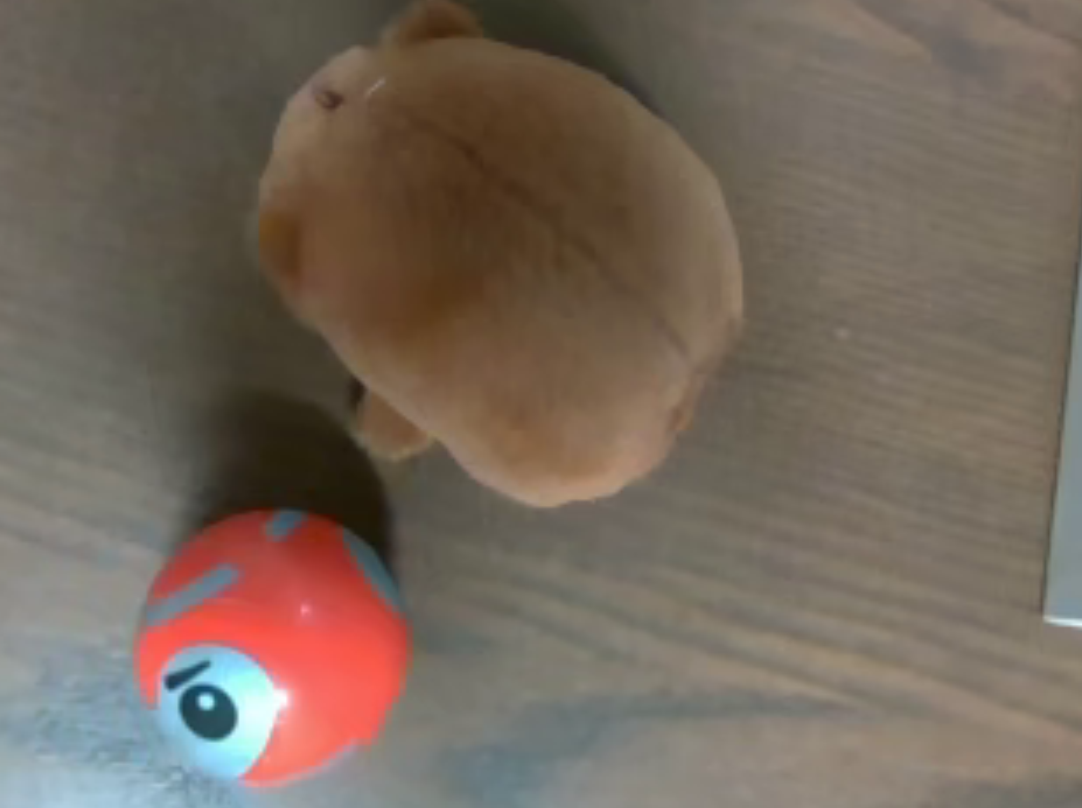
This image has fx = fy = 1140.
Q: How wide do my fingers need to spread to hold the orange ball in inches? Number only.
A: 2.1
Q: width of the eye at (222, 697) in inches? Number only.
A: 1.0
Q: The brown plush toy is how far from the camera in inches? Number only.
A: 8.5
